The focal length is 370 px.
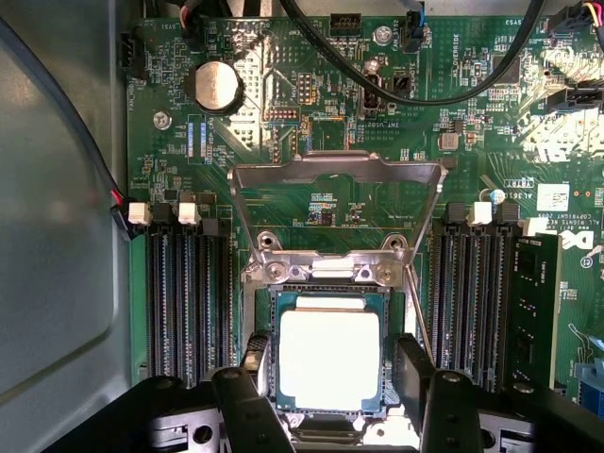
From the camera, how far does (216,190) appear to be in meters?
0.163

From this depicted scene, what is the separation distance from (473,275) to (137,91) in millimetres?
166

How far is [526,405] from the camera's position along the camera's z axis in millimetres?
90

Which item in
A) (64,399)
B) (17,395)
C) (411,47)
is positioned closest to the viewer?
(17,395)

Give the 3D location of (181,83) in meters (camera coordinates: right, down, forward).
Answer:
(-0.052, -0.064, 0.160)

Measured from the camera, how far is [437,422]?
7.9 cm

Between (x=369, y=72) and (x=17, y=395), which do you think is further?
(x=369, y=72)

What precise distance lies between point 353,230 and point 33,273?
117 millimetres

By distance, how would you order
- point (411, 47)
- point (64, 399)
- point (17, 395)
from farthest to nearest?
point (411, 47) → point (64, 399) → point (17, 395)

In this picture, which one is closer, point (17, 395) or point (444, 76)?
point (17, 395)

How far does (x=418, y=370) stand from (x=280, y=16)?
0.148 metres

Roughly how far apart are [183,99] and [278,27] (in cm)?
5.1

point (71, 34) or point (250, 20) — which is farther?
point (250, 20)

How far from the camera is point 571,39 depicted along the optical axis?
152mm

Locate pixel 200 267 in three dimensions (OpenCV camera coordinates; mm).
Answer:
(-44, 16, 163)

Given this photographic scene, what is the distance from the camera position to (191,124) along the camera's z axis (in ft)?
0.530

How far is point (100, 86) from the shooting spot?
5.78 inches

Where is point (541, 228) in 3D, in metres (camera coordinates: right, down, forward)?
(0.090, -0.001, 0.138)

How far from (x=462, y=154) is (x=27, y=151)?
0.520 ft

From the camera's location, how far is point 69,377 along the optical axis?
0.432 feet

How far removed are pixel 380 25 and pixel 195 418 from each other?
0.159 m

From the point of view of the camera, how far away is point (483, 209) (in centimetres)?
14.0

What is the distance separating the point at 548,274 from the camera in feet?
0.431
